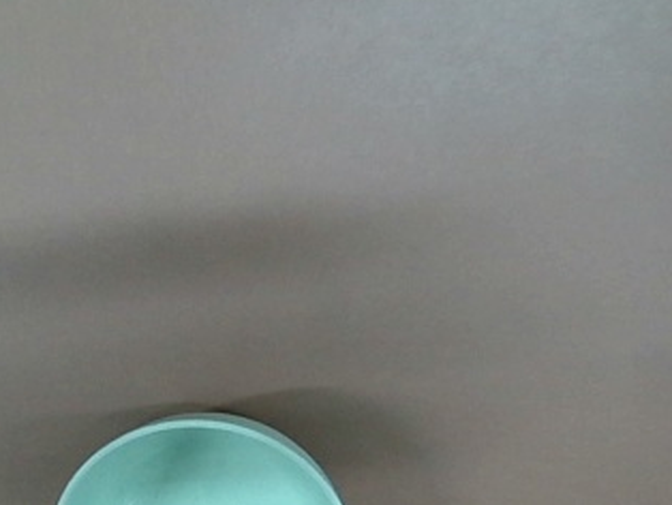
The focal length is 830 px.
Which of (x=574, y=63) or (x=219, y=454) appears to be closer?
(x=574, y=63)

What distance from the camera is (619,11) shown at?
14.04 inches

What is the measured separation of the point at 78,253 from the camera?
0.382 m

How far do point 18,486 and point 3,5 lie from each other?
8.89 inches

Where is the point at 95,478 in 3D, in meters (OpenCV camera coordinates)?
(-0.110, 0.104, 0.372)

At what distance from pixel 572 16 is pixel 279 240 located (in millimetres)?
158

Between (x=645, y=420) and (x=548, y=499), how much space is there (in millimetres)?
59

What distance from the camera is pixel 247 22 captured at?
1.194ft

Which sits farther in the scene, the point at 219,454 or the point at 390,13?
the point at 219,454

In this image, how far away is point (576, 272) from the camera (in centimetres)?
37.4

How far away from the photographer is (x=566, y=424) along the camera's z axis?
1.261 ft

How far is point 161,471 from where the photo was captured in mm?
389

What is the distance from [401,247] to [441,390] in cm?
7.1

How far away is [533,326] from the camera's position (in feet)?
1.241

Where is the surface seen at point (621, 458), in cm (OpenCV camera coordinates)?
(13.6, 9.8, 38.6)

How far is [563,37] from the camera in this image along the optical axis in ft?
1.179

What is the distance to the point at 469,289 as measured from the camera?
0.377 meters

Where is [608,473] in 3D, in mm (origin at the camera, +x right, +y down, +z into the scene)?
(131, 106, 387)

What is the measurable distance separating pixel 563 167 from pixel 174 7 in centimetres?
18.2

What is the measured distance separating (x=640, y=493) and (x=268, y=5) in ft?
0.927
